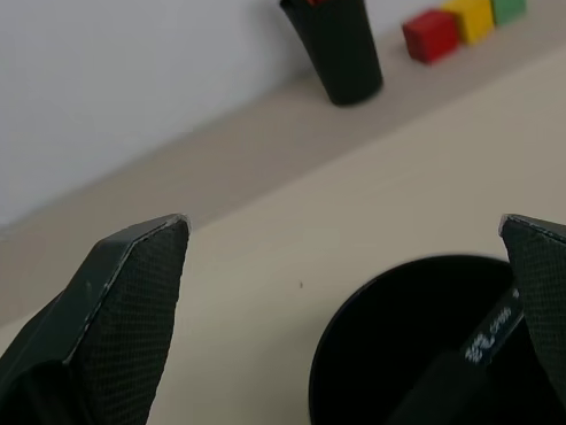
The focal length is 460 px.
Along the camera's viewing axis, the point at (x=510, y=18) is 45cm out.
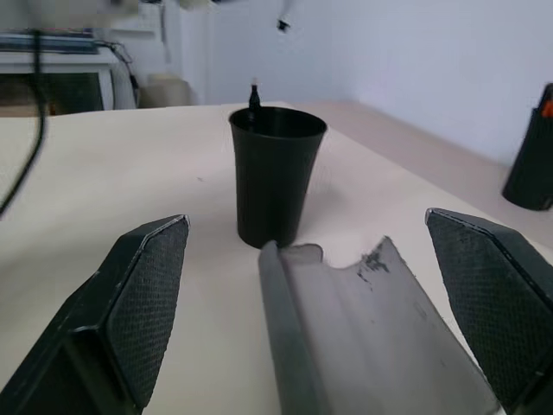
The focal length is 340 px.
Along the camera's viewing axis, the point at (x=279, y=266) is 25cm out.
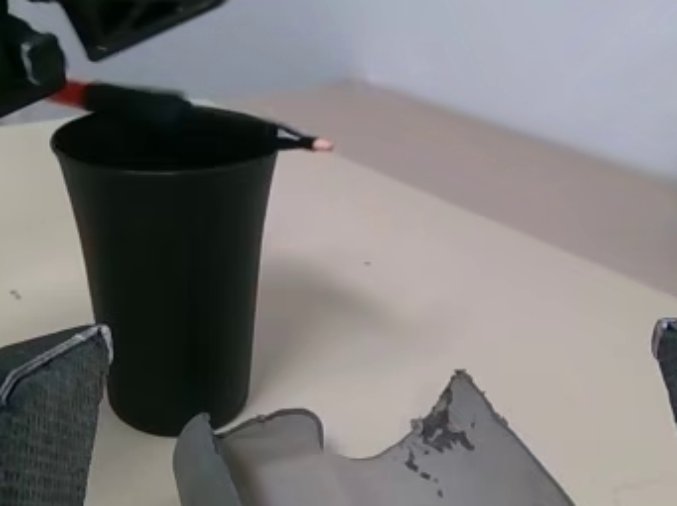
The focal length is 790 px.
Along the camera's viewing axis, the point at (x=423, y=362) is 35cm out.
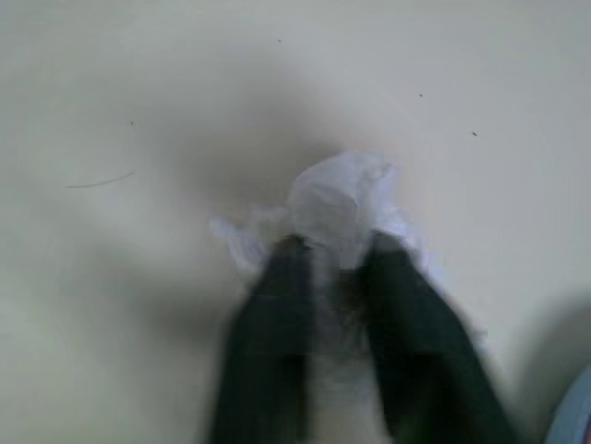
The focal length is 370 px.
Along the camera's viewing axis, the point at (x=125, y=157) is 11cm out.
